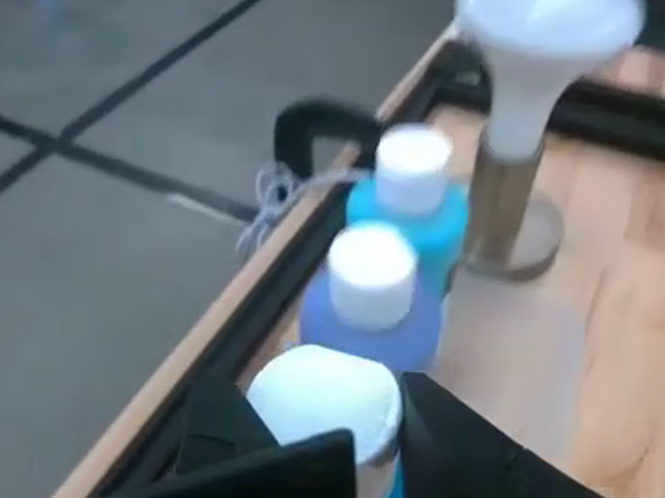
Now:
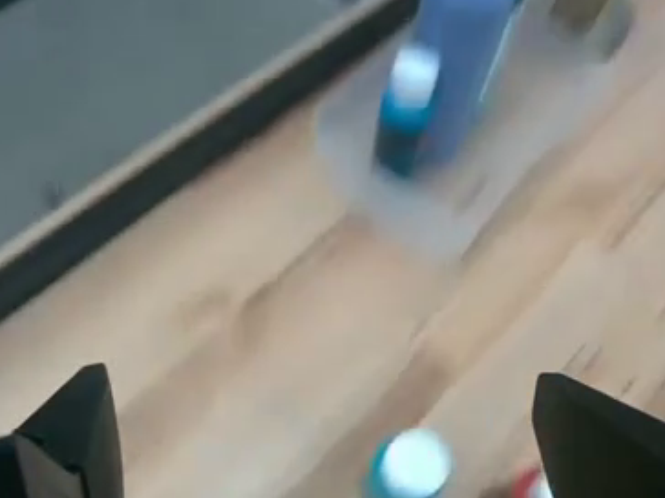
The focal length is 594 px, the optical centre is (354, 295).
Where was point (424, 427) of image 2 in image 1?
out of view
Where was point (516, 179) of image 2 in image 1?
hidden
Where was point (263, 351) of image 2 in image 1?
out of view
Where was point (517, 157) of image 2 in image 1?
hidden
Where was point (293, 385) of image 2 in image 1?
out of view
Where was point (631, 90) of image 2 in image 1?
[592, 307]
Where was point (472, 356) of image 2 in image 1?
out of view
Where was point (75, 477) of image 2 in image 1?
on the gripper
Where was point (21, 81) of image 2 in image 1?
out of view
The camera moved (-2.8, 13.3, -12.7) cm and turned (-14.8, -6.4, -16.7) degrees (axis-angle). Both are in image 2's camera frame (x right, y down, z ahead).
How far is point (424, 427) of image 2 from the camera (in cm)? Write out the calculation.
In image 1: out of view, so can't triangulate
Estimated depth ≈ 35.3 cm
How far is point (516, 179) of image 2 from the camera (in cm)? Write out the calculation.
In image 1: hidden, so can't triangulate
Estimated depth ≈ 43.7 cm
